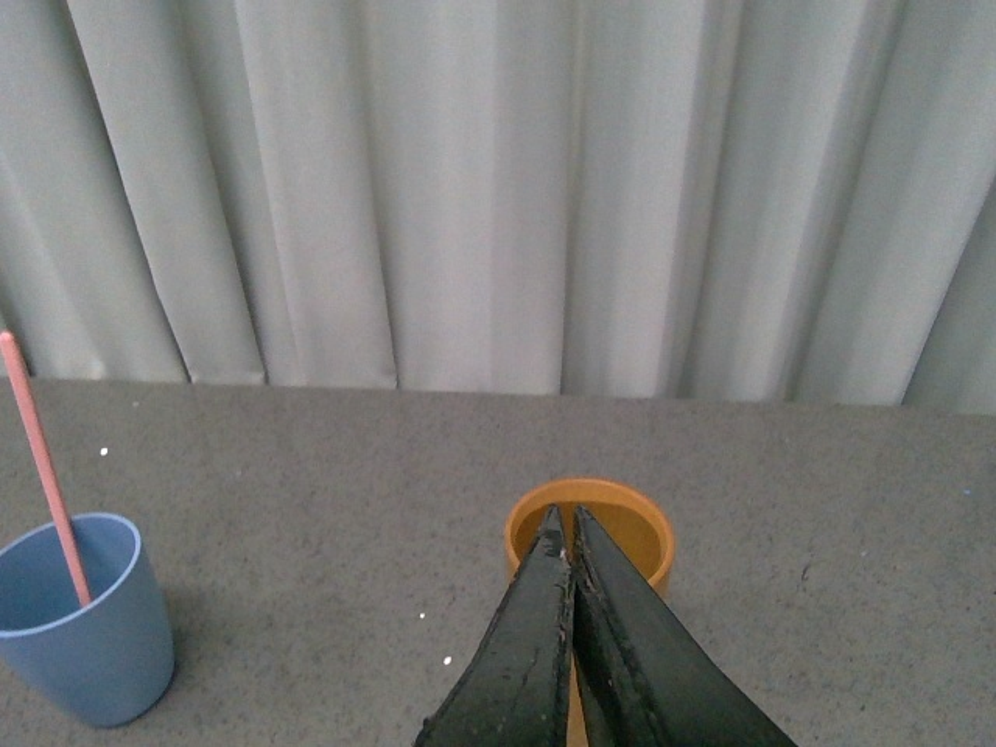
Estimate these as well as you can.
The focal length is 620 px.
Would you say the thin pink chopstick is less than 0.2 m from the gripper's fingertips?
no

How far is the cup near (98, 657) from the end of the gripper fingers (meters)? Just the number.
0.322

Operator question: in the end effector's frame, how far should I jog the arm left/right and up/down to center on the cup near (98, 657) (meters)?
left 0.212; down 0.209

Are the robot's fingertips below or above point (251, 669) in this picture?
above

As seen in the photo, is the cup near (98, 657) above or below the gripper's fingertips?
below

